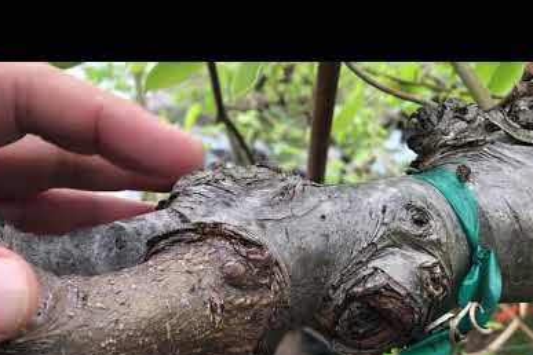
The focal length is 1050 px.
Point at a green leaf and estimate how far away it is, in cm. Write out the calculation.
Location: (170, 74)
Edges: (146, 81), (201, 63)
Apparent size = √((201 - 146)² + (81 - 63)²) = 58 px
Physical size ≈ 1.7 cm
Distance = focal length × physical size / apparent size = 1050 × 1.7 / 58 = 30.8 cm
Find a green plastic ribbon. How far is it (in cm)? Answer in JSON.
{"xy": [437, 344], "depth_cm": 24.3}
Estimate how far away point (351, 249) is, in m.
0.240
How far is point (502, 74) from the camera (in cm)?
30.4
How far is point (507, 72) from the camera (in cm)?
30.3
